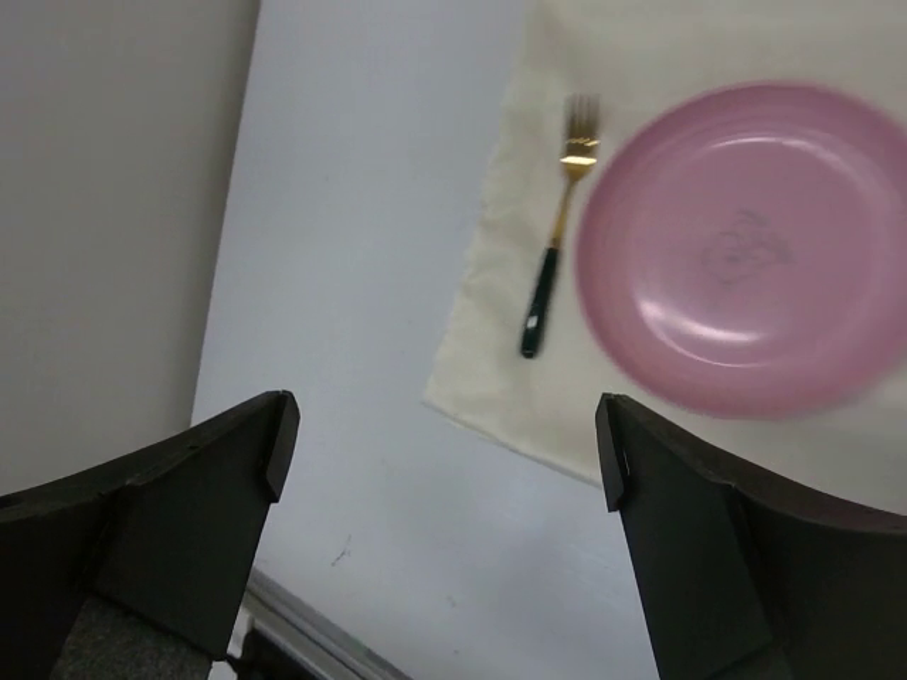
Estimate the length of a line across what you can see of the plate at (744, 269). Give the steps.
Physical size ~ 20.4 cm
Edges: (741, 87), (741, 417)
Size in the image = 417 - 87 = 330 px
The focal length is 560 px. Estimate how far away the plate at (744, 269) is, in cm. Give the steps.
Depth = focal length * physical size / size in the image = 560 * 20.4 / 330 = 34.6 cm
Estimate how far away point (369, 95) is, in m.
0.510
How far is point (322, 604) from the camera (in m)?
0.529
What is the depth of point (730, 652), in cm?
8.0
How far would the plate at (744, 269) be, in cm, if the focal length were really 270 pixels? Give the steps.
Depth = focal length * physical size / size in the image = 270 * 20.4 / 330 = 16.7 cm
